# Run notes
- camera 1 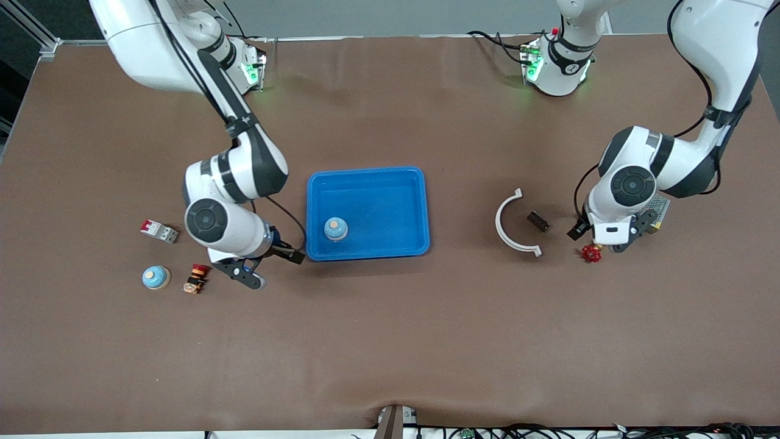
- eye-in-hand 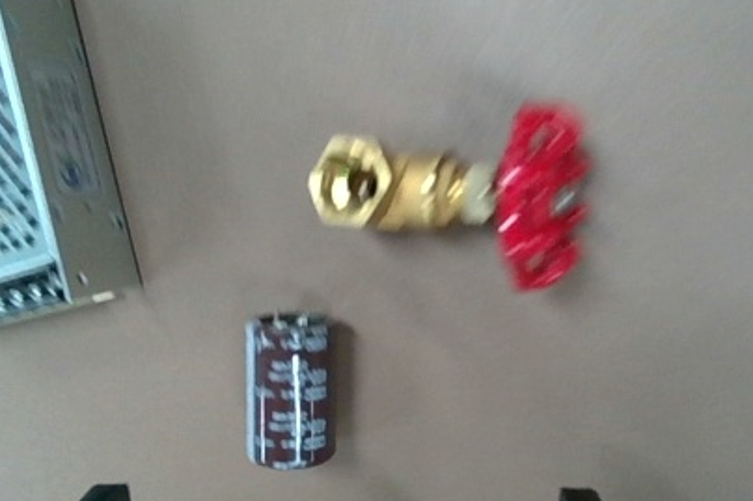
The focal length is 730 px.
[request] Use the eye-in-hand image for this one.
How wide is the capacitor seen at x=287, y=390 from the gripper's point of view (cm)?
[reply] 2.9
